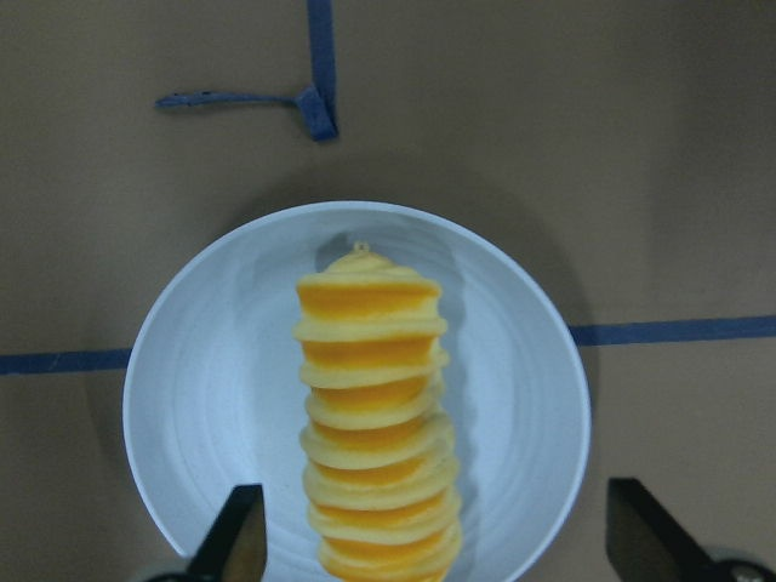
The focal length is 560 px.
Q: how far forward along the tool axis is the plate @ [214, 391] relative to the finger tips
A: ~99 millimetres
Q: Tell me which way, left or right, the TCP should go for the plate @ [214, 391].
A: left
